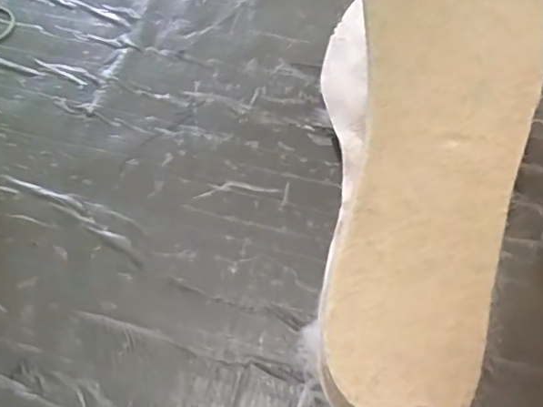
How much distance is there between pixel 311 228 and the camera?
30.6 centimetres

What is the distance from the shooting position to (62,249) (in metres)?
0.295

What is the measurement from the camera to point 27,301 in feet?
0.918

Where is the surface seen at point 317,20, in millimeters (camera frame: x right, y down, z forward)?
(32, -127, 389)

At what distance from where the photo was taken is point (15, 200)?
31.3 cm

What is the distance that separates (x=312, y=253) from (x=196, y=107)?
0.397 ft

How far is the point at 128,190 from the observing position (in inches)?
12.41

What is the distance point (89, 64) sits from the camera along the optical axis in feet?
1.209

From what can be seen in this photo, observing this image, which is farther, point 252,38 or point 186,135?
point 252,38

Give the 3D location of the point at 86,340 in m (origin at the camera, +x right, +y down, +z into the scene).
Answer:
(-0.090, 0.067, 0.271)

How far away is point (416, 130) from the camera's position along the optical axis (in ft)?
0.847

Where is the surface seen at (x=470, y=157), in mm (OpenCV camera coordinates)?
(91, -21, 261)

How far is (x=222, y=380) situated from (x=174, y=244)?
0.249ft

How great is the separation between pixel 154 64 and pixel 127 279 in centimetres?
15.5

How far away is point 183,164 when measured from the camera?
32.6 cm

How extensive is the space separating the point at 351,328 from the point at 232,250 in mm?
90

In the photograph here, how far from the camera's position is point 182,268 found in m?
0.291

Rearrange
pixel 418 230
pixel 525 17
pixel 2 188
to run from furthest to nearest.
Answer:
1. pixel 2 188
2. pixel 525 17
3. pixel 418 230

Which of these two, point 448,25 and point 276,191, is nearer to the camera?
point 448,25

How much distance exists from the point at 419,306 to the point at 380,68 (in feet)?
0.353

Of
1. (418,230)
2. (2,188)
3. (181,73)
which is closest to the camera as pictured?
(418,230)

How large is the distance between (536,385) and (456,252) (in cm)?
7.3

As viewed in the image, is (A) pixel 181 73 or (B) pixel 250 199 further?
(A) pixel 181 73
